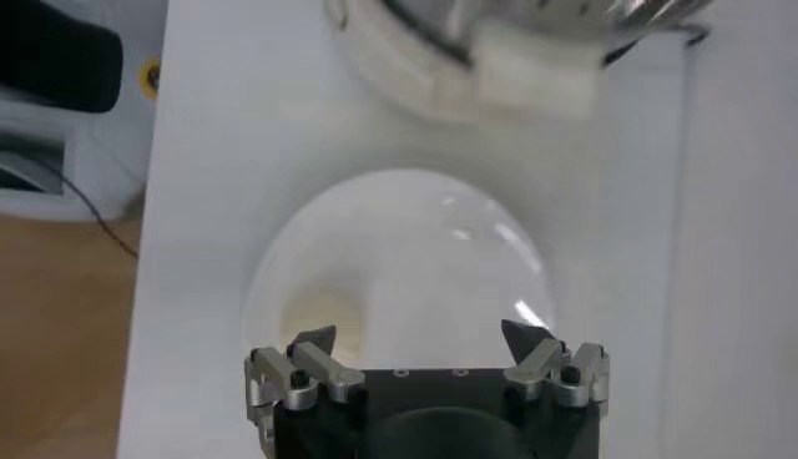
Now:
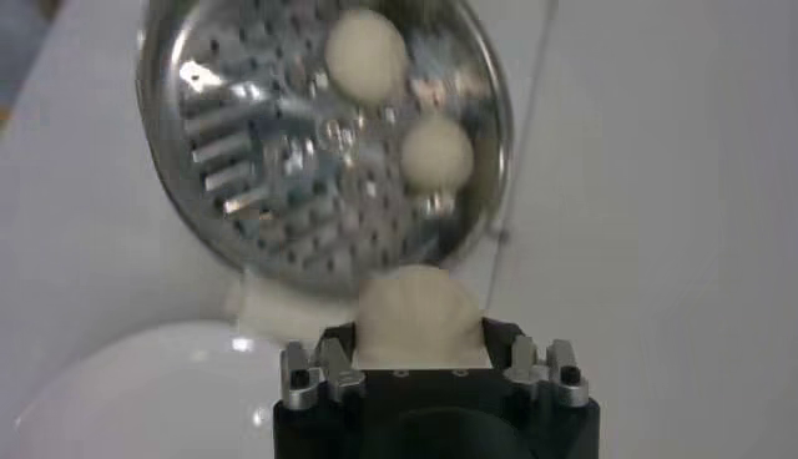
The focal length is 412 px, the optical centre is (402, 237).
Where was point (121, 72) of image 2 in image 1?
out of view
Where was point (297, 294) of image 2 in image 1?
[542, 51]
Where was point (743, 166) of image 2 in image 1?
out of view
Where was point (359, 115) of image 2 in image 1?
out of view
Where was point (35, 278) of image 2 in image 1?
[231, 151]
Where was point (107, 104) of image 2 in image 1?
out of view
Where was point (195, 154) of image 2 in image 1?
out of view
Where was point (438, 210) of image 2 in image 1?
out of view
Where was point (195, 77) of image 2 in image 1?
out of view
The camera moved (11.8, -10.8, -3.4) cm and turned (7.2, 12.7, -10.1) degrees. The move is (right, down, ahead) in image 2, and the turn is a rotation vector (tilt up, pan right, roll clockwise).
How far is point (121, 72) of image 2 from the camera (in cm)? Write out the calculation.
In image 1: out of view, so can't triangulate
Depth ≈ 43.1 cm
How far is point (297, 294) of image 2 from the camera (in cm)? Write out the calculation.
In image 1: (542, 51)
Lens distortion: small
Corrected for the turn = (542, 51) rotated by (-7.2, -12.7, 10.1) degrees = (465, 135)
Shift in x = 465 − 297 = 168 px
Pixels from centre = 465 − 402 = 63 px
Depth = (focal length × move right − pixels from centre × move ahead) ÷ shift = (412 × 11.8 − 63 × (-3.4)) ÷ 168 = (4861.6 − (-214.2)) ÷ 168 = 5075.8 ÷ 168 = 30.2 cm
